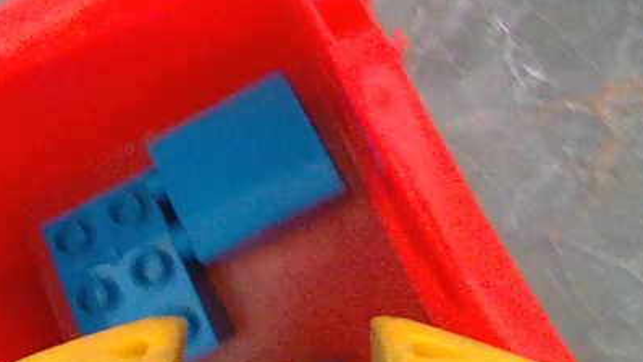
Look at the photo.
Prompt: Using the blue brick near [121, 270] as the anchor, say whether the blue lego near [247, 165] is right or left of it in the image.
Response: Right.

Prompt: Is the gripper opening of 8 centimetres wide enough to fit around the blue lego near [247, 165]? (Y/N)
Response: Y.

Prompt: To head to the blue brick near [121, 270], should the blue lego near [247, 165] move down or up in the image?
Response: Down.

